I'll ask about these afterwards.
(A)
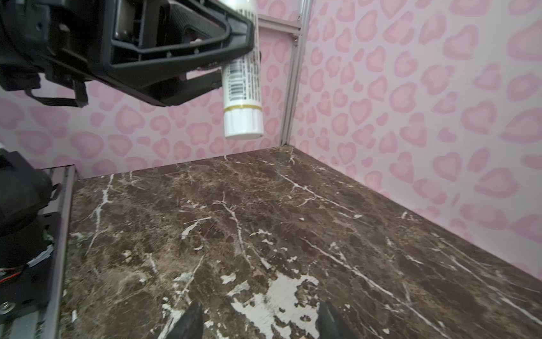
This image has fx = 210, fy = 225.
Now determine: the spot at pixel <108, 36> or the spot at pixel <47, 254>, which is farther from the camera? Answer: spot at pixel <47, 254>
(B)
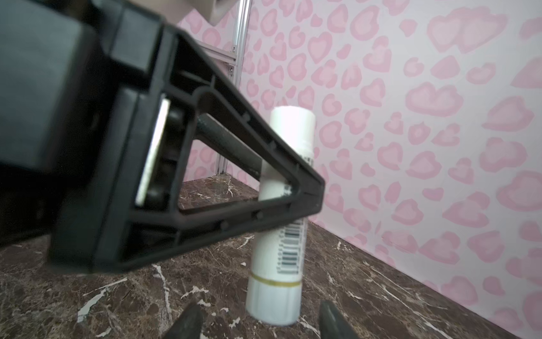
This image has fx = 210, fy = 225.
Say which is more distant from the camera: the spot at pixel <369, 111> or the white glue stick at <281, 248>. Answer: spot at pixel <369, 111>
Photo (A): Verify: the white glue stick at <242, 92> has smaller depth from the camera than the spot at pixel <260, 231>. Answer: Yes
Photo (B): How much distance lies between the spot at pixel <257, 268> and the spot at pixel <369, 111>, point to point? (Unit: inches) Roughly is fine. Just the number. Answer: 23
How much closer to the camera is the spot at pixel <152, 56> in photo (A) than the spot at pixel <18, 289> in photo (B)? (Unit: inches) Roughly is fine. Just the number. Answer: 6
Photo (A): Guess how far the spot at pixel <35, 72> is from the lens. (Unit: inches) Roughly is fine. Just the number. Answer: 6
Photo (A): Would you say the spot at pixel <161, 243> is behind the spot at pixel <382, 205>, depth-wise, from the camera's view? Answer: No
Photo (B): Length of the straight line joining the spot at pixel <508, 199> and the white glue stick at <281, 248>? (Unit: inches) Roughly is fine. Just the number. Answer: 23
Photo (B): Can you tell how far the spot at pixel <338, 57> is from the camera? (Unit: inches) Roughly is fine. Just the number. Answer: 24
